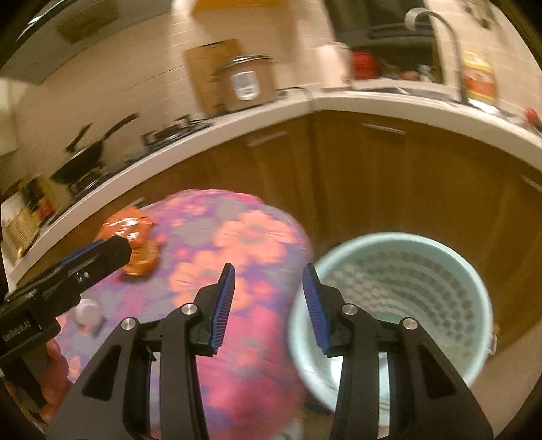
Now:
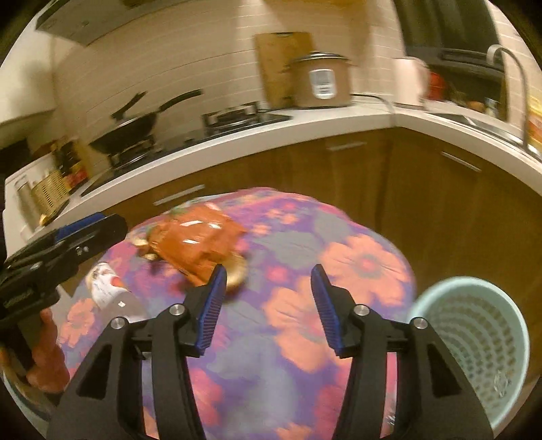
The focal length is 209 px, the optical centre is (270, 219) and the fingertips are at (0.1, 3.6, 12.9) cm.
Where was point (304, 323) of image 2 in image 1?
[195, 286]
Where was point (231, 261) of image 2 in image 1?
[146, 248]
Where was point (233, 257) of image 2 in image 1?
[147, 245]
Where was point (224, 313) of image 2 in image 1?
[144, 288]
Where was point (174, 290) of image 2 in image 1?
[117, 282]
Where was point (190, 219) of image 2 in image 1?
[116, 220]
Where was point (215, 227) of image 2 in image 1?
[133, 223]
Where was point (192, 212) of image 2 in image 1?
[117, 215]
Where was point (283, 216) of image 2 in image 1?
[195, 209]
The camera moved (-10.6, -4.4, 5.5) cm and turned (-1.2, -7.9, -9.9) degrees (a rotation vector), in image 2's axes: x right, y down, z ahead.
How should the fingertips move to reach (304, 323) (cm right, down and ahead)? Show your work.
Same point in image 1: (195, 286)
Lens distortion: too large to triangulate
Depth by eye ≈ 19.2 cm
Right of the camera ≈ 3.5 cm
Down from the camera ≈ 10.6 cm
From the fingertips = (right, down, depth) − fingertips = (3.5, 10.6, 19.2) − (0.1, 3.6, 12.9) = (3.4, 7.0, 6.3) cm
Would closing now pinch that exact spot? no
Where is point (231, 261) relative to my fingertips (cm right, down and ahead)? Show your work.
Same point in image 1: (146, 248)
Lens distortion: too large to triangulate
Depth by eye ≈ 24.7 cm
Right of the camera = (x − centre x) × depth ÷ focal length = (231 − 270) × 24.7 ÷ 209 = -4.6 cm
Down from the camera = (y − centre y) × depth ÷ focal length = (261 − 219) × 24.7 ÷ 209 = 5.0 cm
From the fingertips = (right, down, depth) − fingertips = (-4.6, 5.0, 24.7) − (0.1, 3.6, 12.9) = (-4.7, 1.4, 11.8) cm
Would closing now pinch that exact spot? no
